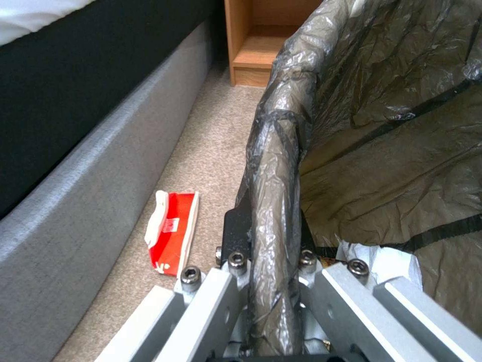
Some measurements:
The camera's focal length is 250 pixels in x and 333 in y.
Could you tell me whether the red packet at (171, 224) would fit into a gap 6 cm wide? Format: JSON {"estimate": false}
